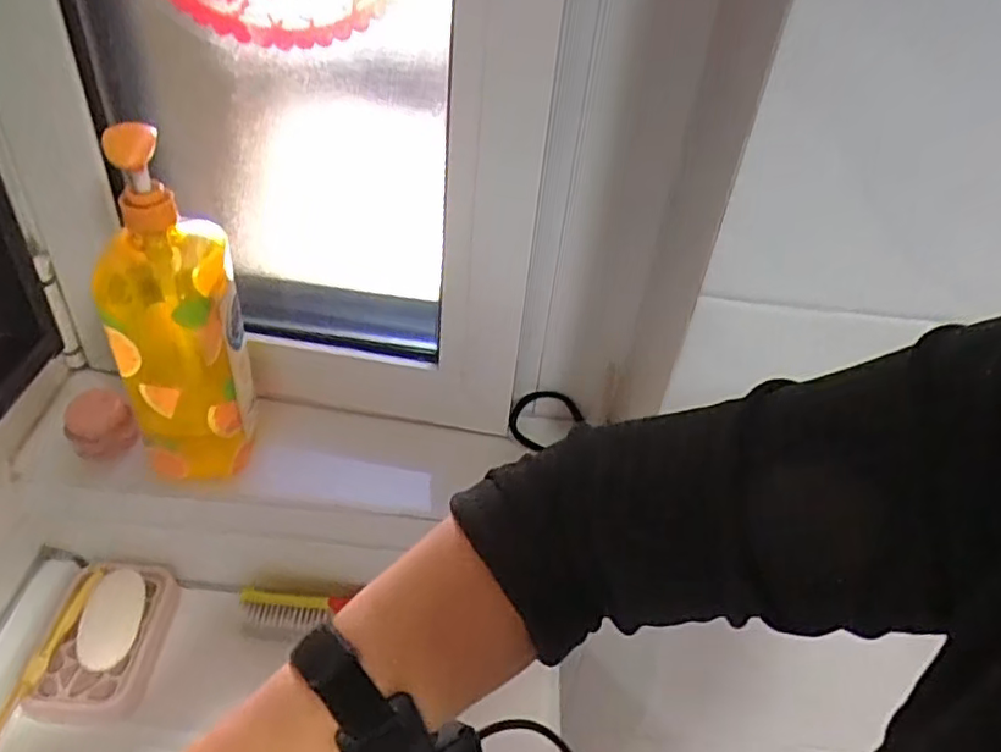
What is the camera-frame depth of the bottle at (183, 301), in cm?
56.6
